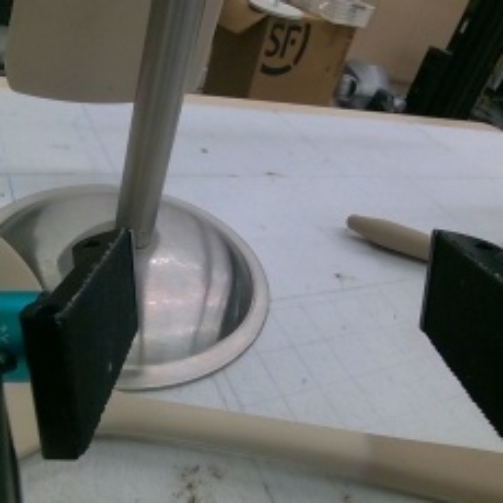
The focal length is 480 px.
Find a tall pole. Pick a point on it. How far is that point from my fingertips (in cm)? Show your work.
Where the fingertips would meet: at (276, 271), depth ≈ 11.4 cm
Tall pole: at (156, 110), depth ≈ 18.7 cm
Forward = object depth - fingertip depth = 18.7 - 11.4 = 7.3 cm
Right of the fingertips ≈ -4.1 cm
Down from the fingertips ≈ -5.9 cm
Distance = √(forward² + right² + down²) = √(7.3² + (-4.1)² + (-5.9)²) = 10.2 cm
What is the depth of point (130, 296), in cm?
10.4
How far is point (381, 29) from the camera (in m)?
3.047
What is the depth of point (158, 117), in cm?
18.9
